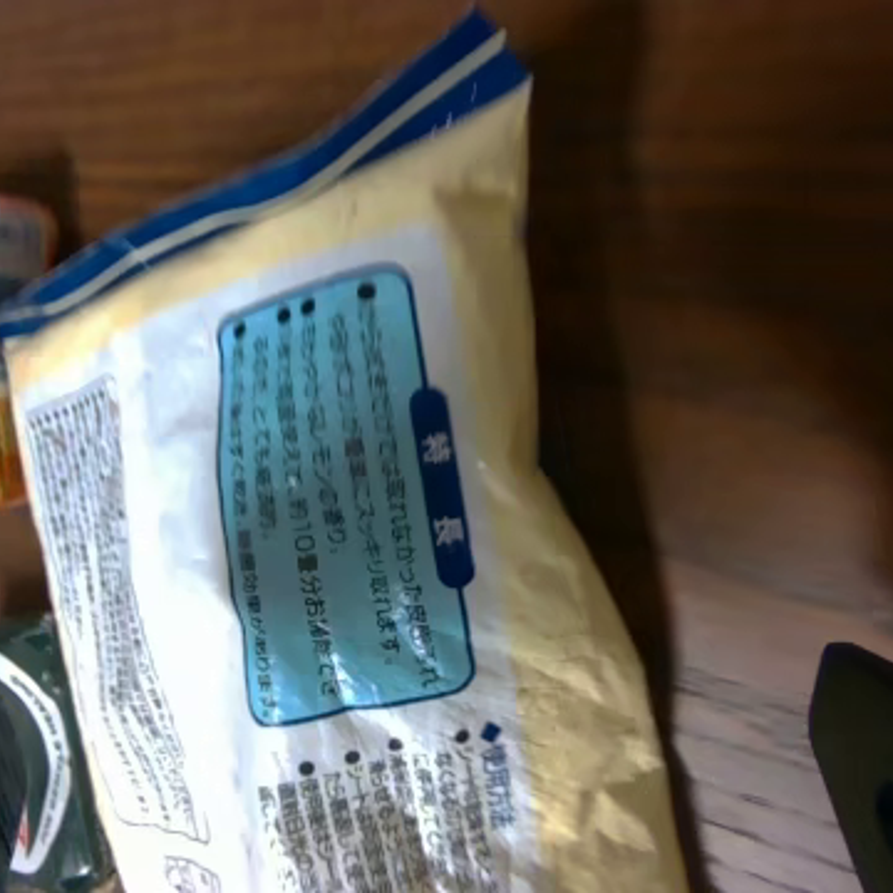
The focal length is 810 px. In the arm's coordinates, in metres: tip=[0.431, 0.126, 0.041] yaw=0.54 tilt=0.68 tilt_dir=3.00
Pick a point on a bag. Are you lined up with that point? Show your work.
Bag: pixel (355, 666)
Spot straight below the gripper: (459, 696)
Gap right in the picture ≈ -0.015 m
Gap up in the picture ≈ 0.003 m
Picture right, in the arm's axes = (cos(yaw), sin(yaw)) = (cos(0.54), sin(0.54)) = (0.858, 0.514)
Picture up, in the arm's axes = (-sin(yaw), cos(yaw)) = (-0.514, 0.858)
Move = gap right × picture right + gap up × picture up = -0.015 × (0.858, 0.514) + 0.003 × (-0.514, 0.858) = (-0.014, -0.005) m
Goal = tip + move = (0.431, 0.126) + (-0.014, -0.005) = (0.417, 0.121) m
Distance to move = √((-0.014)² + (-0.005)²) = 0.015 m
Lined up (within 0.02 m)? 0.015 < 0.02, so yes
